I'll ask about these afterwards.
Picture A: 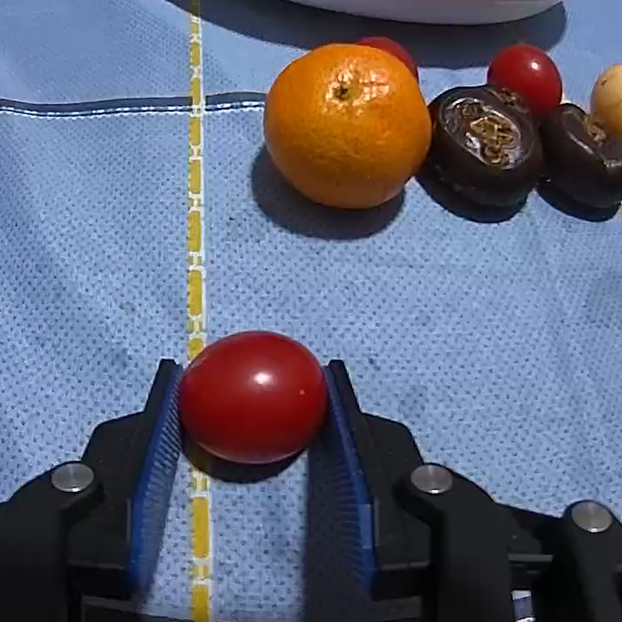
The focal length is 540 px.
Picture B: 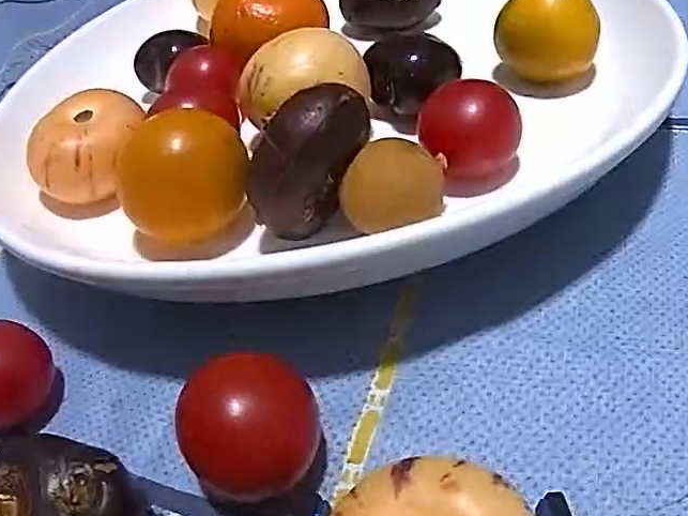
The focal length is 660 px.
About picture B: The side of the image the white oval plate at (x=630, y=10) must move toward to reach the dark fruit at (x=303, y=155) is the left.
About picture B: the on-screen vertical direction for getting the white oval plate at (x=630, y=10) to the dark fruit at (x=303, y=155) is down
